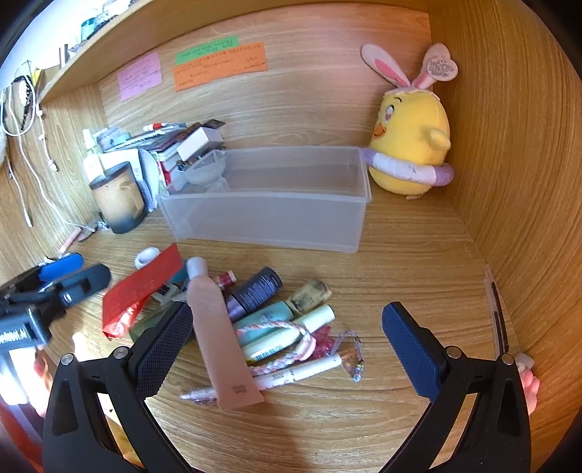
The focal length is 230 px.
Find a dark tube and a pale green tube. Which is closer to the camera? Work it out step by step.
Dark tube: at (258, 287), depth ≈ 19.5 cm
Pale green tube: at (291, 331), depth ≈ 17.0 cm
Compare the depths: 17.0 < 19.5
Closer to the camera: pale green tube
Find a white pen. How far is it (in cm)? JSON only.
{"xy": [291, 375], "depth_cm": 14.4}
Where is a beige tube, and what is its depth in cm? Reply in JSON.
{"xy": [218, 338], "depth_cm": 15.3}
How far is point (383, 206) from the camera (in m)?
0.312
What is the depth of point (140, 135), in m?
0.371
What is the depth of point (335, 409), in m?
0.127
